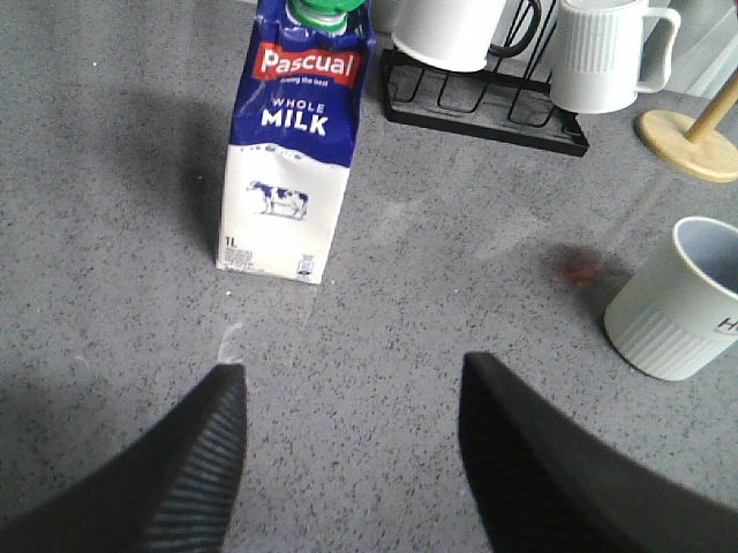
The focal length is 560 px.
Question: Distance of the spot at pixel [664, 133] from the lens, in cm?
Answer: The spot at pixel [664, 133] sits about 69.3 cm away.

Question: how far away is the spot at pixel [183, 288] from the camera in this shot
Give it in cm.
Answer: Its depth is about 37.5 cm.

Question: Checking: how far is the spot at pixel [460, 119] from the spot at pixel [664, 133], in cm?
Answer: Estimated: 27.5 cm.

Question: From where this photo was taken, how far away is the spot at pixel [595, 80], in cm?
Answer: About 53.6 cm from the camera.

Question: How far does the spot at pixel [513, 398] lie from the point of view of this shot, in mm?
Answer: It's 94 mm away.

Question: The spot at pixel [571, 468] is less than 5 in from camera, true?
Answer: Yes

